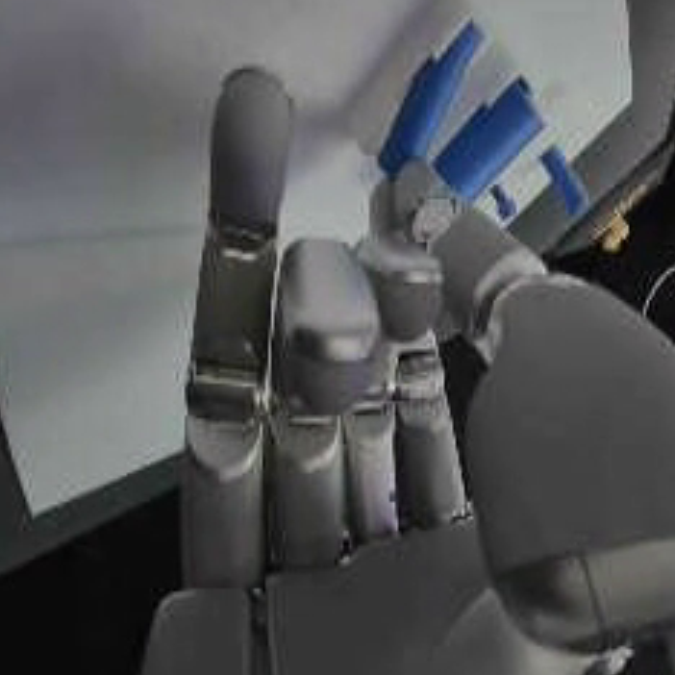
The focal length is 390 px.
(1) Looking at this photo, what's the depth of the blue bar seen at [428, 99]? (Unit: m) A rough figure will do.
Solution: approximately 0.11 m
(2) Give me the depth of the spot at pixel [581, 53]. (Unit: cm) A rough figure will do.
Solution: approximately 16 cm
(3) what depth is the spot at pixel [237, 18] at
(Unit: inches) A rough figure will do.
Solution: approximately 3 in
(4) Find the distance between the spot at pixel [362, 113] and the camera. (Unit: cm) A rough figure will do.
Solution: approximately 13 cm
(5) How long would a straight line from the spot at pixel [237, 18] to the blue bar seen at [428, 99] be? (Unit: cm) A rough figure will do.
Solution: approximately 6 cm
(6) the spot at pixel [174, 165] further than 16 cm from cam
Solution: nope
